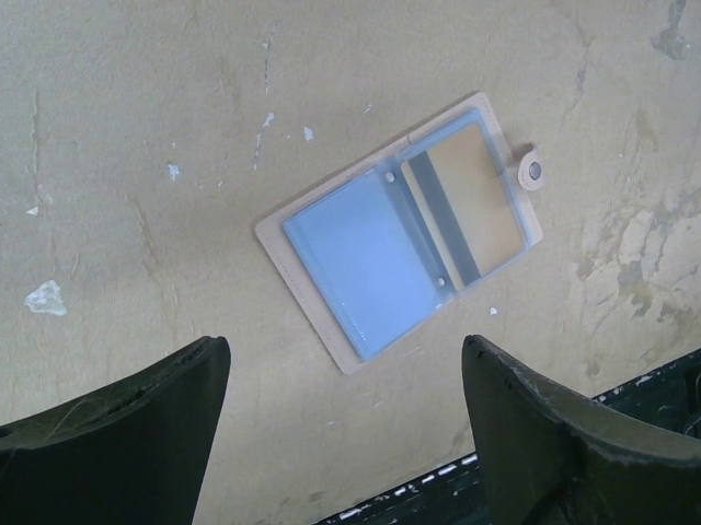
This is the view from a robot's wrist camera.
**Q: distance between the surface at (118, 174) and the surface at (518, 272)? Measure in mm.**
About 242 millimetres

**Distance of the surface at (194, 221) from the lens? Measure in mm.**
About 242 millimetres

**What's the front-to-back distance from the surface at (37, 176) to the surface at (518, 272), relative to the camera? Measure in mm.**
About 93 millimetres

